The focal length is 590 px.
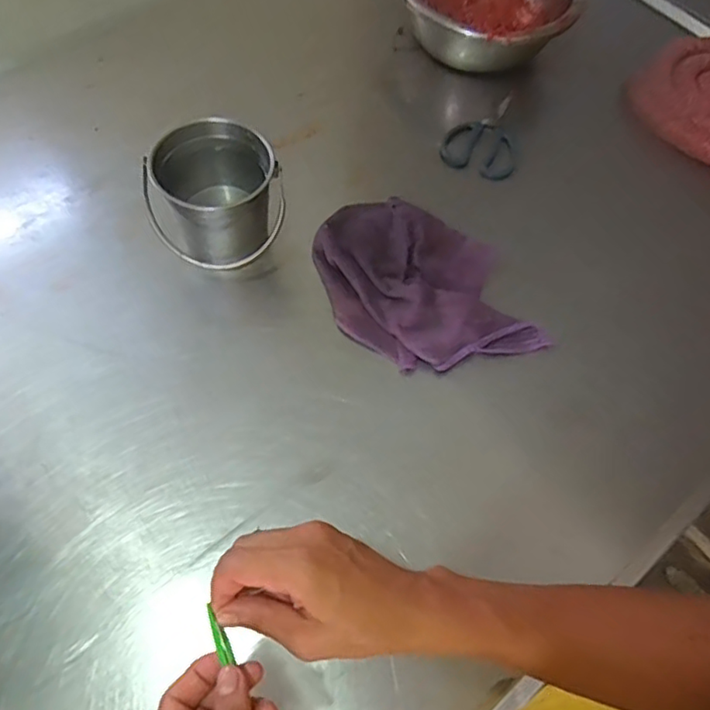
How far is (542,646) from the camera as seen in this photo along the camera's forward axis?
0.36 m

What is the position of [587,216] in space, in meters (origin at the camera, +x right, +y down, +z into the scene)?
(0.545, -0.325, 1.388)

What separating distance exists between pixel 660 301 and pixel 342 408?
1096 mm

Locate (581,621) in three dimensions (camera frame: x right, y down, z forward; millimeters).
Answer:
(142, 166, 369)

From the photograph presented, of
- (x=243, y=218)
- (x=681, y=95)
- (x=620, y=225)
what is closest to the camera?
(x=243, y=218)

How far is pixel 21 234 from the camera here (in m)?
0.75

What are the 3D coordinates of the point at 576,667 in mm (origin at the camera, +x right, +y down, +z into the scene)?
(138, 195, 368)

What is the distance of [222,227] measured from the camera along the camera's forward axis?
692 millimetres

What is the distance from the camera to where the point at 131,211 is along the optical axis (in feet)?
2.58

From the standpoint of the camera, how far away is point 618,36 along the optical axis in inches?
40.46

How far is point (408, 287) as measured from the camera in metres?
0.72

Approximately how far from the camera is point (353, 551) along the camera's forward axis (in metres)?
0.38

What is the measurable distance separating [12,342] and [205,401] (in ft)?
0.79

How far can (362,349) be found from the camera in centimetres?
70.5

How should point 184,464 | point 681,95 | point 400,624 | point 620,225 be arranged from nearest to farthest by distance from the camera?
point 400,624 → point 184,464 → point 681,95 → point 620,225

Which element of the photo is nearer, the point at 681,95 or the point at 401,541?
the point at 401,541

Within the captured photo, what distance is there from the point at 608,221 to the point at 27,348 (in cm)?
124.7

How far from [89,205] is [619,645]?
2.502 feet

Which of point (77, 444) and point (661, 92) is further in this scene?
point (661, 92)

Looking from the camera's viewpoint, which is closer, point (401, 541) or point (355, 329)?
point (401, 541)

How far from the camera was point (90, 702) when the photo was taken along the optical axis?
52.8cm

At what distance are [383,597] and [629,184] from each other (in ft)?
3.92

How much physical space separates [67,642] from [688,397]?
1564mm
